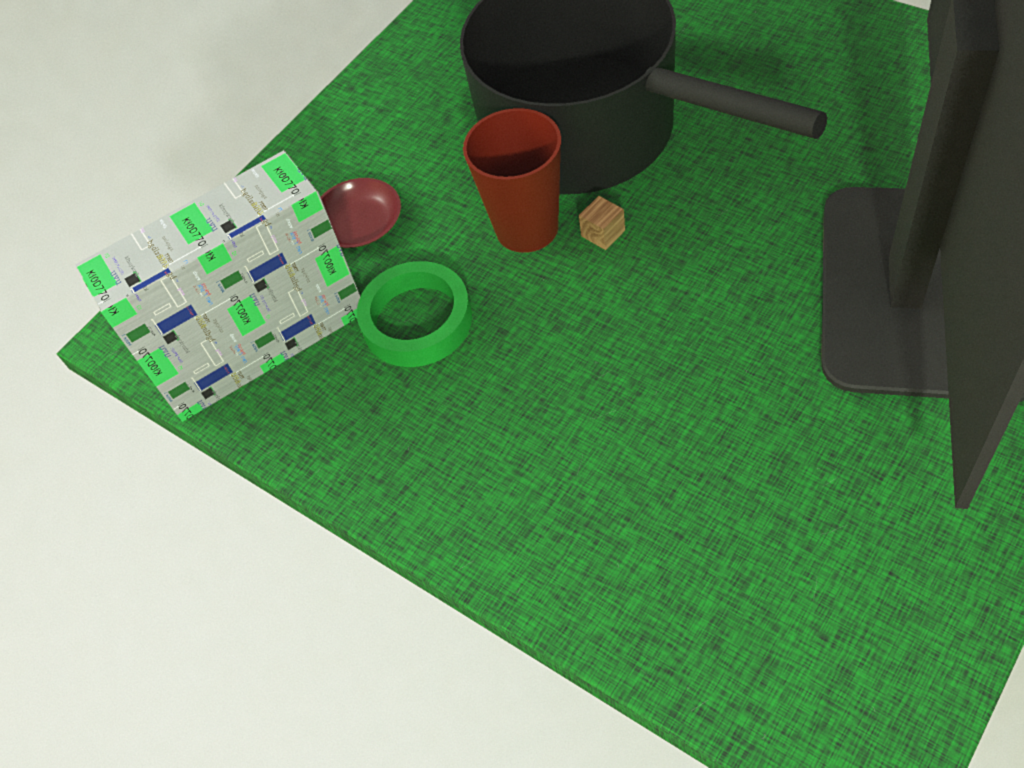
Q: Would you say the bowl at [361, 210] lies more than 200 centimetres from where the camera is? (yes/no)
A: no
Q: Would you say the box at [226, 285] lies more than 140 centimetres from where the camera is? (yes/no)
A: no
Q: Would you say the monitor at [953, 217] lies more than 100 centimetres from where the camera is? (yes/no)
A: no
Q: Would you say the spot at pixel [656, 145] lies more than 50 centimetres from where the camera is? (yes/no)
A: yes
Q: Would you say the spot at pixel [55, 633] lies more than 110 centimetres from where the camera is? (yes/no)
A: yes
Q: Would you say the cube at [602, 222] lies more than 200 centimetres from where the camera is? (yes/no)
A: no
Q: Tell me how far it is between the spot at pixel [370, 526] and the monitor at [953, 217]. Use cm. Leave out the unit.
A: 50.6
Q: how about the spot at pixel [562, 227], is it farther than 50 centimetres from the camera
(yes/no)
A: yes
